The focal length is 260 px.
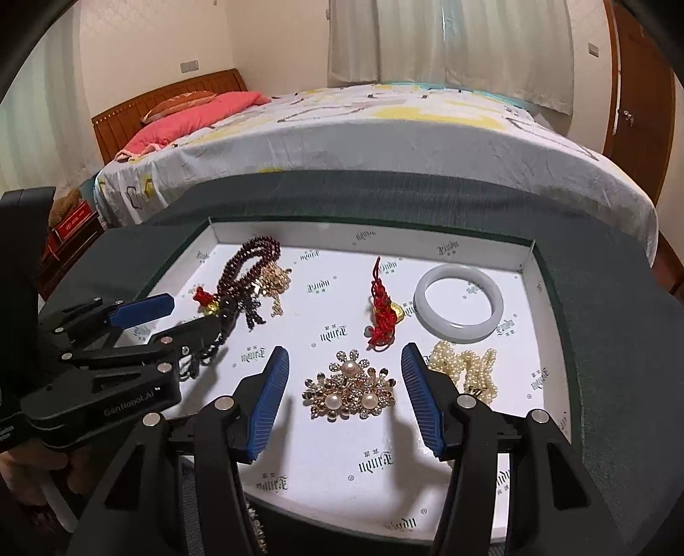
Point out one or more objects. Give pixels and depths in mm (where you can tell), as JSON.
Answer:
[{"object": "red knot charm", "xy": [383, 314], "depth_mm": 173}, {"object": "white jade bangle", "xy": [459, 301]}, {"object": "gold pearl brooch", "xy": [350, 387], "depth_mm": 137}]

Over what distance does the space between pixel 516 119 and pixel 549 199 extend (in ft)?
1.239

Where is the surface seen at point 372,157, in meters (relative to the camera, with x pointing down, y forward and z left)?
(-0.223, 0.413, -0.046)

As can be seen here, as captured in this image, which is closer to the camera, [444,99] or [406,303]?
[406,303]

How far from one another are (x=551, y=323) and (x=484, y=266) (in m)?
0.083

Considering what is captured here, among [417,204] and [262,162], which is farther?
[262,162]

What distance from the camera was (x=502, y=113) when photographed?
571 millimetres

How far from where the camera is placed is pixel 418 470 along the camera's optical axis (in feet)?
0.364

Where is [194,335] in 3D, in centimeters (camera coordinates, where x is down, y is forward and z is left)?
(2.8, 13.0, 8.6)

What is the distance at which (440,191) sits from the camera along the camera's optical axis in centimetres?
33.8

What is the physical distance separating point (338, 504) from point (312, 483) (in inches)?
0.74

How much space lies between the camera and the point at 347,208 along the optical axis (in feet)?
1.060

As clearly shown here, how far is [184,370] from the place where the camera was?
16.6 cm

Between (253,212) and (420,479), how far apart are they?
1.180ft

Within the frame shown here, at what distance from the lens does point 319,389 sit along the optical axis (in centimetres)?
14.1

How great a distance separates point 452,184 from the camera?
35.1 cm

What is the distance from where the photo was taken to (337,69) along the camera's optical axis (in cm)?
135.2

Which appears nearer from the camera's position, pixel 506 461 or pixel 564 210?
pixel 506 461
